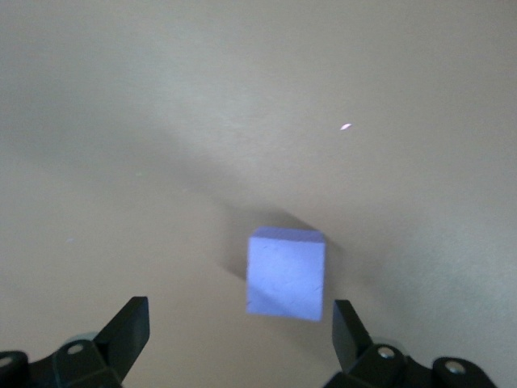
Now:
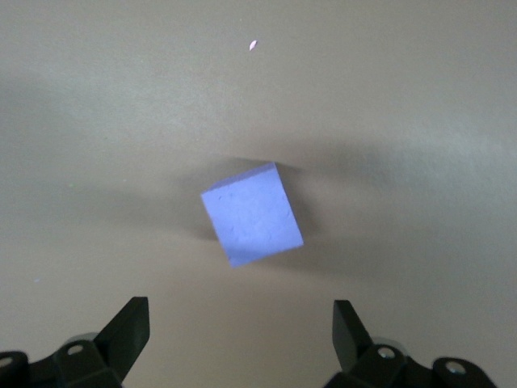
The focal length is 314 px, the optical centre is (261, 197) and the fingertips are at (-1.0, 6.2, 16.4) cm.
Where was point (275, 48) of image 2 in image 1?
[363, 137]
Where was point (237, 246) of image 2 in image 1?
[260, 296]
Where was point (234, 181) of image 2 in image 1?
[284, 238]
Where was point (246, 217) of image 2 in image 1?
[280, 274]
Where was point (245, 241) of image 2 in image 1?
[270, 294]
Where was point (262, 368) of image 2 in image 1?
out of view
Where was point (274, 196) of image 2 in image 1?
[312, 266]
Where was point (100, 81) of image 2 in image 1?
[205, 101]
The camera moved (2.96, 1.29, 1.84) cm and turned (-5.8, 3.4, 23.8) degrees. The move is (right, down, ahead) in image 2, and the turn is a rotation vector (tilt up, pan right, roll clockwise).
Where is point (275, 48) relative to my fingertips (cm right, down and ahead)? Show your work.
Match in image 1: (363, 137)
Lens distortion: small
Without the rotation = (363, 137) rotated by (5.8, -3.4, -23.8) degrees = (306, 72)
Parallax in x = 306 - 275 = 31 px
Pixels from centre = 306 - 261 = 45 px
Depth = (focal length * move right - pixels from centre * move ahead) / parallax = (314 * 2.96 - 45 * 1.84) / 31 = (929.44 - 82.8) / 31 = 846.64 / 31 = 27.3 cm
Right of the camera ~ 1.3 cm
Down from the camera ~ -13.1 cm
From the fingertips = (right, down, depth) - fingertips = (1.3, -13.1, 27.3) - (-1.0, 6.2, 16.4) = (2.3, -19.3, 10.9) cm
Between the fingers? no
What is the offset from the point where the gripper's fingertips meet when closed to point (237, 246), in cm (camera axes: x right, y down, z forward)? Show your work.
Match in image 1: (260, 296)
Lens distortion: small
Without the rotation = (260, 296) rotated by (5.8, -3.4, -23.8) degrees = (275, 259)
Parallax in x = 275 - 237 = 38 px
Pixels from centre = 275 - 261 = 14 px
Depth = (focal length * move right - pixels from centre * move ahead) / parallax = (314 * 2.96 - 14 * 1.84) / 38 = (929.44 - 25.76) / 38 = 903.68 / 38 = 23.8 cm
Right of the camera = (x - centre x) * depth / focal length = (237 - 261) * 23.8 / 314 = -1.8 cm
Down from the camera = (y - centre y) * depth / focal length = (246 - 197) * 23.8 / 314 = 3.7 cm
From the fingertips = (right, down, depth) - fingertips = (-1.8, 3.7, 23.8) - (-1.0, 6.2, 16.4) = (-0.8, -2.5, 7.4) cm
Between the fingers? no
